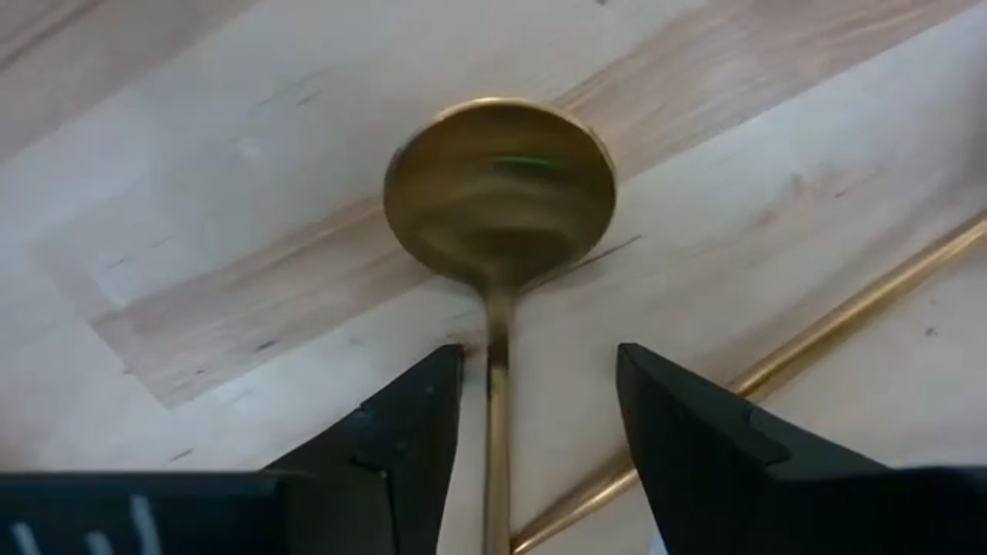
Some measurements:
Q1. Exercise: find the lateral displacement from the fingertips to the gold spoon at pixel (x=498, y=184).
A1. 0.010 metres left.

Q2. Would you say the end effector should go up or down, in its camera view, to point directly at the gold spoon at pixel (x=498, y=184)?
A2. Up.

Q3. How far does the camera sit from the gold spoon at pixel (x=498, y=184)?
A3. 0.086 metres.

